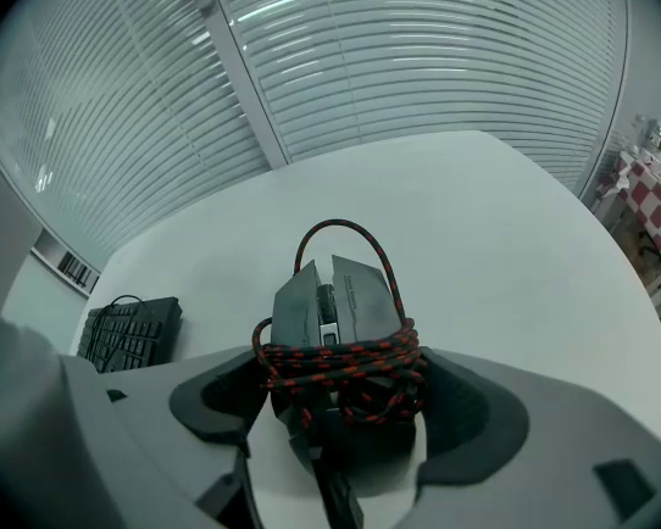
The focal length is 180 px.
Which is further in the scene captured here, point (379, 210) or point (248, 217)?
point (248, 217)

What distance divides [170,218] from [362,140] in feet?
1.666

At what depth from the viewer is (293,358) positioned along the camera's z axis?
0.086 m

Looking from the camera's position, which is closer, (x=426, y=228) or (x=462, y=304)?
(x=462, y=304)

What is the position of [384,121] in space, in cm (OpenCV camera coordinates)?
(10.7, -28.5, 29.8)

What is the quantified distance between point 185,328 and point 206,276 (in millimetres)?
74

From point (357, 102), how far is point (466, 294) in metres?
0.360

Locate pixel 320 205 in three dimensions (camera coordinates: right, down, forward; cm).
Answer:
(-1.4, -8.0, 24.1)

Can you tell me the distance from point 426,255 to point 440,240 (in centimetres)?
2.5

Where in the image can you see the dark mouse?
(338, 308)

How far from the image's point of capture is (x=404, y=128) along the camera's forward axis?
309 mm

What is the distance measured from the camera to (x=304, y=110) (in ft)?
0.907

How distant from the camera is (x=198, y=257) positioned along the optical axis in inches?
10.07

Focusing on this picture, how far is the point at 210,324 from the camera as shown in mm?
185

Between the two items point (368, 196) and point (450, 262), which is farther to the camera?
point (368, 196)

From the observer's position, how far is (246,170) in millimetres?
365

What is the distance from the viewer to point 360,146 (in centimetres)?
30.3

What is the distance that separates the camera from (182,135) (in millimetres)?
278
